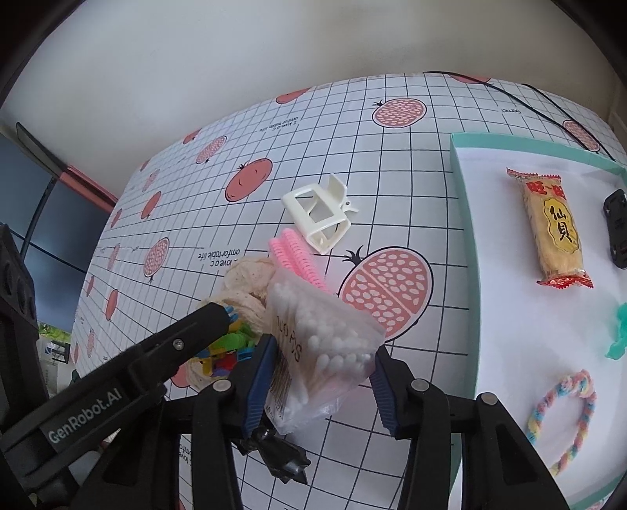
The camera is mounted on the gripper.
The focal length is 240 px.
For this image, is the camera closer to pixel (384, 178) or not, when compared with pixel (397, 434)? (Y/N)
N
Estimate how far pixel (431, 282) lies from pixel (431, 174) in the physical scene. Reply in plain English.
I get 3.8 in.
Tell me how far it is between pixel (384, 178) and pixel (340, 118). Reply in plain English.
Roughly 5.0 in.
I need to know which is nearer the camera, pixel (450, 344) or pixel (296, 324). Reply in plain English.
I'd say pixel (296, 324).
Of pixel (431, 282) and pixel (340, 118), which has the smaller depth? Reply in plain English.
Looks like pixel (431, 282).
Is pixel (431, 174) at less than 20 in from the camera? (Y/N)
Y
